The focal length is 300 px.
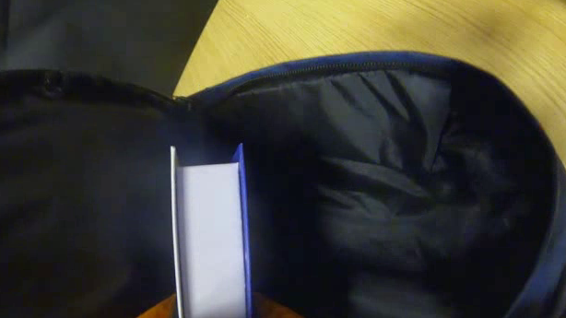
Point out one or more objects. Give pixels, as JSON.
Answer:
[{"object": "book", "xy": [214, 250]}]

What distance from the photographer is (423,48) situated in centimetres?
19.1

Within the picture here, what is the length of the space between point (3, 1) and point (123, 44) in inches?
8.87

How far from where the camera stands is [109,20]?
0.352 m

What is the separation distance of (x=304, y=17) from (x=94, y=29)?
315 millimetres

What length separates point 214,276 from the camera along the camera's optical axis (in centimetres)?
13.2

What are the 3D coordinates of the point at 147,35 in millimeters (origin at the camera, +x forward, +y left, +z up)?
(421, 210, 241)

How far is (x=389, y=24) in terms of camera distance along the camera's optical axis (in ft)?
0.695

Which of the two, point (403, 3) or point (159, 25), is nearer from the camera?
point (403, 3)

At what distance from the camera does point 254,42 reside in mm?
356

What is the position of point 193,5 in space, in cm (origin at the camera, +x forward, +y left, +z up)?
(41.9, 13.0, 29.4)

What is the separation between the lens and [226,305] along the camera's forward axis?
0.429 ft

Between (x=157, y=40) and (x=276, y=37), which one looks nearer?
(x=276, y=37)

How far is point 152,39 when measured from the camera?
0.433m

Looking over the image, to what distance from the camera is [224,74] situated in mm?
414

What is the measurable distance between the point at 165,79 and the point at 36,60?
0.257 metres

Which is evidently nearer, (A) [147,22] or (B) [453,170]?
(B) [453,170]

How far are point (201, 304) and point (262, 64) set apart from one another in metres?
0.304
